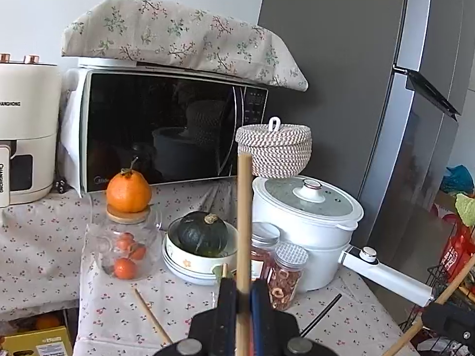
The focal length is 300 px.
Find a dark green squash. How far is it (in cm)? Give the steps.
Pixel: (202, 233)
Edges: (177, 227), (228, 240)
Apparent size = sqrt((228 - 177)**2 + (240 - 227)**2) = 53 px
Actual size ~ 10.0 cm
Depth = focal length * actual size / apparent size = 300 * 10.0 / 53 = 56.6 cm
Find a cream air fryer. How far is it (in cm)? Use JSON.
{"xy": [9, 100], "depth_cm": 40.7}
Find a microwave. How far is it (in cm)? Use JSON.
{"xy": [170, 123], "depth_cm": 60.9}
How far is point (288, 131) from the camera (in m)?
0.59
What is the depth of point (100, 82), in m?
0.47
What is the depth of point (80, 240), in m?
0.62
